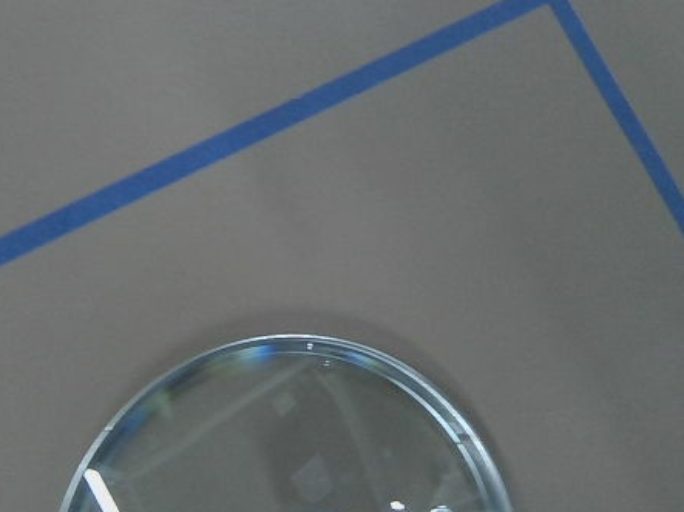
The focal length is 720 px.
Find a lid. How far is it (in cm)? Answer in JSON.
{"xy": [289, 461], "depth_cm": 29.1}
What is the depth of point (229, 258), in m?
0.292
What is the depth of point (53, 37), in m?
0.295
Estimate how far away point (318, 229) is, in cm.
29.9
